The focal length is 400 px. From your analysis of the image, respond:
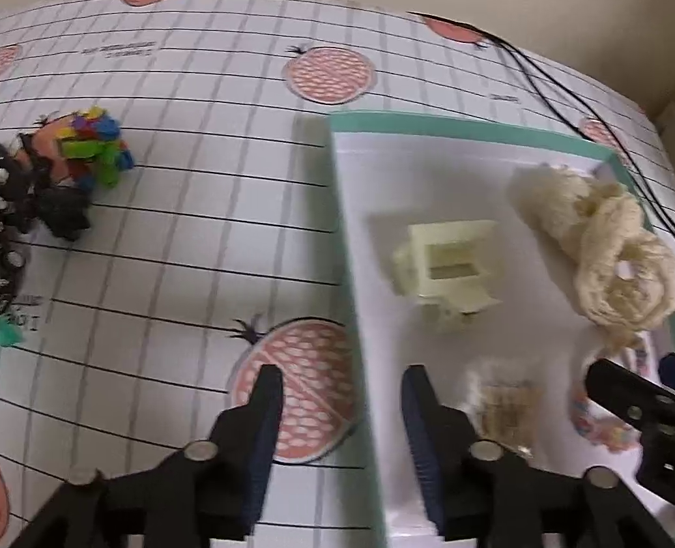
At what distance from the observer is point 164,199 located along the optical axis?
0.201m

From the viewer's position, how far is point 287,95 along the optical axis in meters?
0.245

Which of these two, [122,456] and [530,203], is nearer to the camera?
[122,456]

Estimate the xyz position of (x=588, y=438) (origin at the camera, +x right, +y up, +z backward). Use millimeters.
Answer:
(141, -92, -178)

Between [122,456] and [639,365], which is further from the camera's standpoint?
[639,365]

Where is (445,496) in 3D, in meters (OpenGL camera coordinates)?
(0.022, -0.045, -0.069)

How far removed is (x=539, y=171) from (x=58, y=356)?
1.042 ft

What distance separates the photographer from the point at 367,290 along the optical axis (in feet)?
0.644

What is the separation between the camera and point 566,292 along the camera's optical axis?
0.712 feet

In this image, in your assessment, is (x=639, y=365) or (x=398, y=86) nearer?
(x=639, y=365)

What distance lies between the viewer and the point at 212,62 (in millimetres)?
250

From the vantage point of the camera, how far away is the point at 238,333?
0.592ft

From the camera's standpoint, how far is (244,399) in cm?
16.9

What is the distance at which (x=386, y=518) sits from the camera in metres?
0.131

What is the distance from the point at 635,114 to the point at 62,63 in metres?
0.576

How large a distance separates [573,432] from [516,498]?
16.1 cm

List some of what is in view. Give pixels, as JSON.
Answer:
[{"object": "tray", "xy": [364, 347]}]

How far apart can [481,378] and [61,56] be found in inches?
14.74
